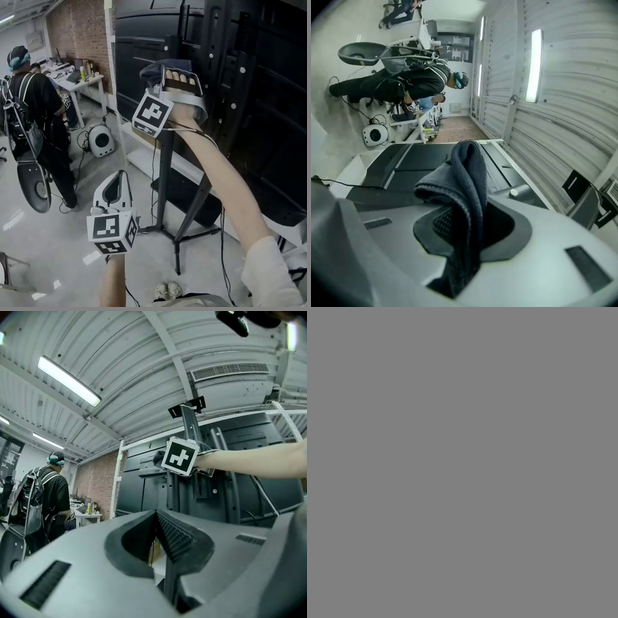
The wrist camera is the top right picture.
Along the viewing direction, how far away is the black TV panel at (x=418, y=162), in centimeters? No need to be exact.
39 cm.
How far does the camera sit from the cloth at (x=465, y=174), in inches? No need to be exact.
3 in.
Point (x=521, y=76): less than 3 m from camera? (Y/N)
Y.
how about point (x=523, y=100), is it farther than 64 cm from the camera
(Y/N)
Y.
